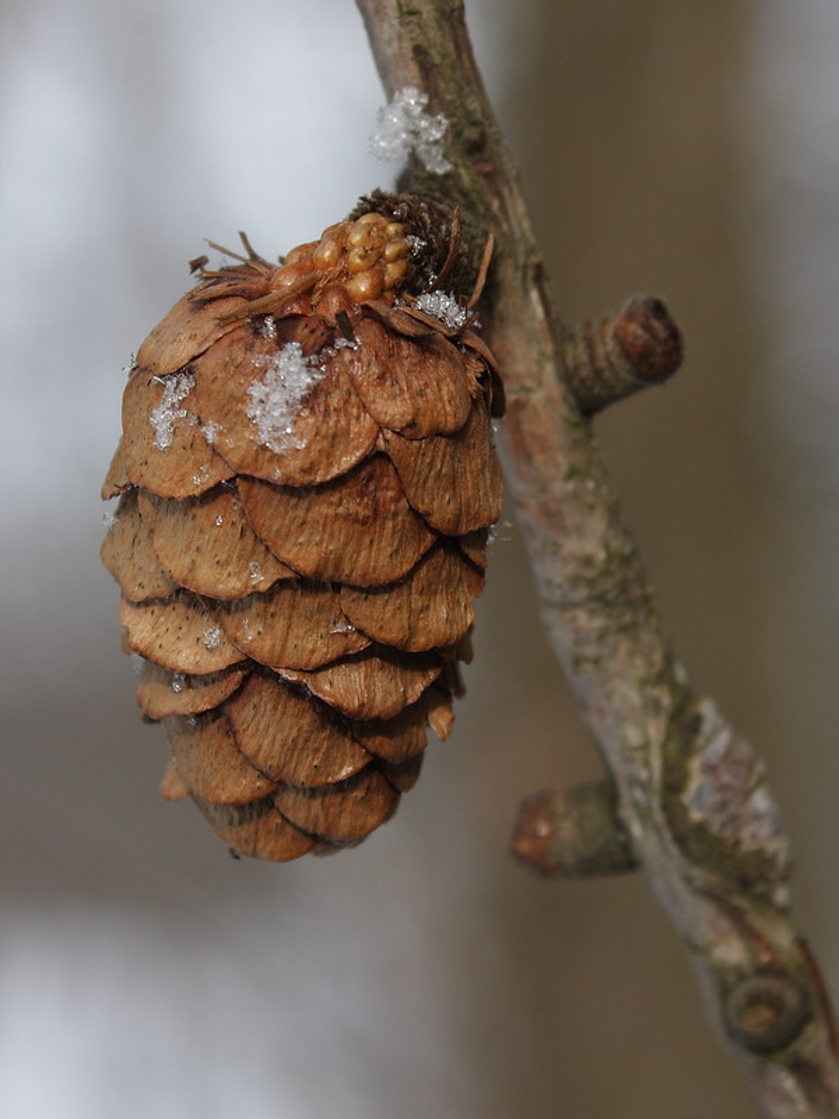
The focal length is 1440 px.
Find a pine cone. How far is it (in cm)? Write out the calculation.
Location: (304, 532)
Endpoints: (276, 856), (337, 224)
Size in pixels = sqrt((337 - 276)^2 + (856 - 224)^2) = 635 px
True size ≈ 3.1 cm
Depth = focal length * true size / size in pixels = 1440 * 3.1 / 635 = 7.0 cm
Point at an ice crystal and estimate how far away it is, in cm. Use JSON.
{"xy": [281, 397], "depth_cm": 6.8}
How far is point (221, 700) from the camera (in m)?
0.073
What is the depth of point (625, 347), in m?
0.094
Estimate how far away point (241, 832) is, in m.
0.077
